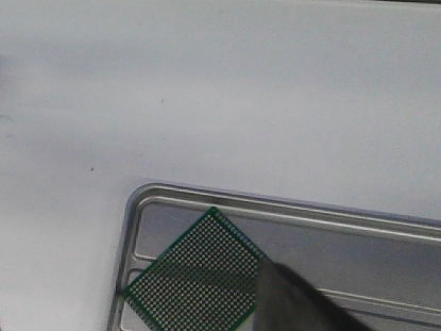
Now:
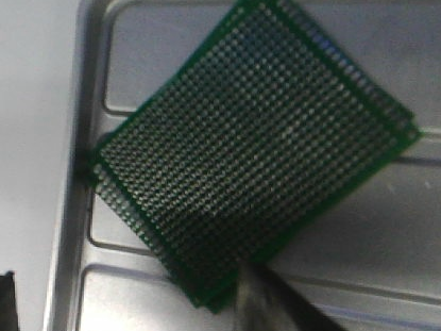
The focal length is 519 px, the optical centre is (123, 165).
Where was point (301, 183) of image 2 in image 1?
[235, 305]
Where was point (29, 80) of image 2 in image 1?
[89, 234]
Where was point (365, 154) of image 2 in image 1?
hidden
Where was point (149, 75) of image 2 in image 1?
[160, 241]
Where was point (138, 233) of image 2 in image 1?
[149, 326]
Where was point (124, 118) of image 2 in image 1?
[144, 262]
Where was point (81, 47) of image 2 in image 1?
[123, 221]
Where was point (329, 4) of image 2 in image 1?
[250, 220]
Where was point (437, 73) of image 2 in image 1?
[296, 259]
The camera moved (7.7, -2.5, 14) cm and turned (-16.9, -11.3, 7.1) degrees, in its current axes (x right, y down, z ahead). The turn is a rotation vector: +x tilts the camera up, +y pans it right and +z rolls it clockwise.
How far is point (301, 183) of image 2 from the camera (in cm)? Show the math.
Same point in image 1: (235, 305)
Lens distortion: small
With the camera's turn undone = (235, 305) rotated by (16.9, 11.3, -7.1) degrees = (351, 131)
Shift in y = 131 - 183 = -52 px
Pixels from centre = 131 - 165 = -34 px
Depth = (focal length * move down - pixels from centre * move ahead) / shift = (519 * (-2.5) - (-34) * 14) / (-52) = (-1297.5 - (-476)) / (-52) = -821.5 / (-52) = 15.8 cm
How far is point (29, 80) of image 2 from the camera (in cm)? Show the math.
Same point in image 1: (89, 234)
Lens distortion: small
With the camera's turn undone = (89, 234) rotated by (16.9, 11.3, -7.1) degrees = (192, 77)
Shift in x = 192 - 29 = 163 px
Pixels from centre = 192 - 123 = 69 px
Depth = (focal length * move right - pixels from centre * move ahead) / shift = (519 * 7.7 - 69 * 14) / 163 = (3996.3 - 966) / 163 = 3030.3 / 163 = 18.6 cm
